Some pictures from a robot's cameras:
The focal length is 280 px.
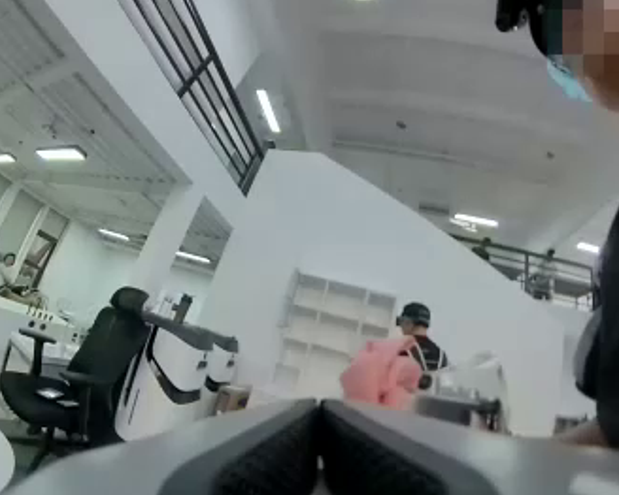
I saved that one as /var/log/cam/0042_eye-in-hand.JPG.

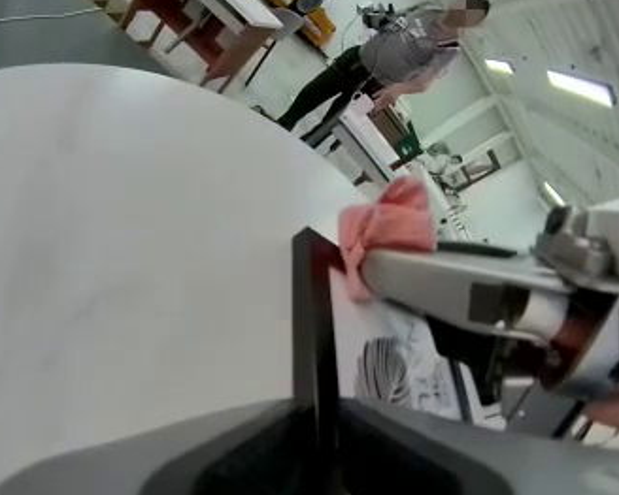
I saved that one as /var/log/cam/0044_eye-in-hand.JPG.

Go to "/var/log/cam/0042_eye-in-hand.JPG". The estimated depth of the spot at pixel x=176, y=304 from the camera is seven feet.
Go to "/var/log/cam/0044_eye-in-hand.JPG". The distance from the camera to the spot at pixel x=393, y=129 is eleven feet.
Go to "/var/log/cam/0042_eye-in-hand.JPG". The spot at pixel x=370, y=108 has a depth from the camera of eighteen feet.
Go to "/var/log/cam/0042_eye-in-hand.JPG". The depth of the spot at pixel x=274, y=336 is nine feet.
